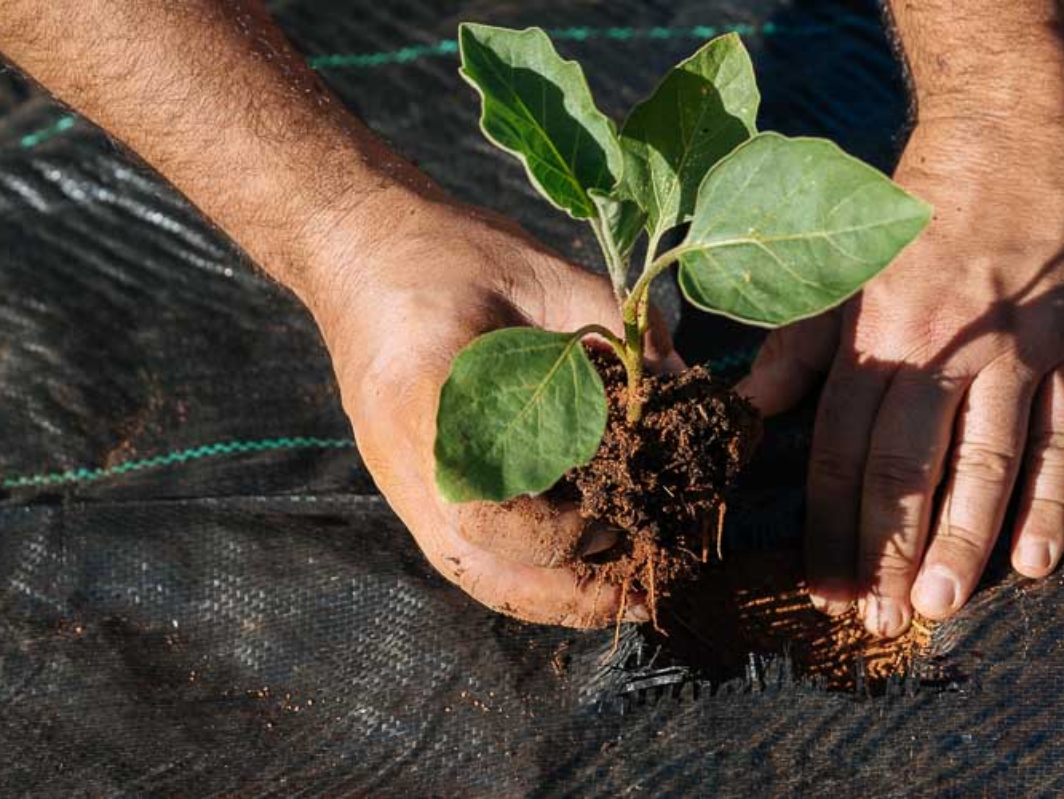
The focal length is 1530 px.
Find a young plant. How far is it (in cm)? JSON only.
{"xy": [633, 192], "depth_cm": 52.3}
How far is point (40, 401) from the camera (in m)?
0.78
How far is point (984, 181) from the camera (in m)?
0.69
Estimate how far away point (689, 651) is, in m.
0.63
